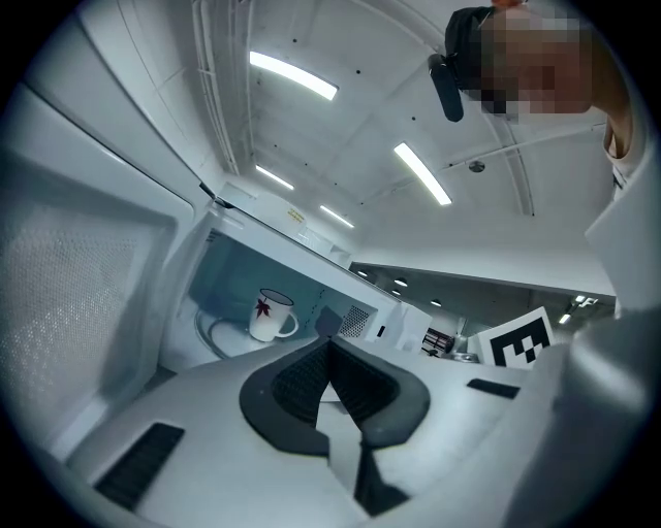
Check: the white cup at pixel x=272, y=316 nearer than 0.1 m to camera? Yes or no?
no

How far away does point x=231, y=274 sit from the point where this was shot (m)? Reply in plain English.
Depth: 0.37 m.

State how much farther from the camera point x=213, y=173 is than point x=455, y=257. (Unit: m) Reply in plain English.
I'd say 0.79 m.

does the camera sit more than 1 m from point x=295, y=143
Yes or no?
yes

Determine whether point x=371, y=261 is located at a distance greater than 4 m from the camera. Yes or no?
yes

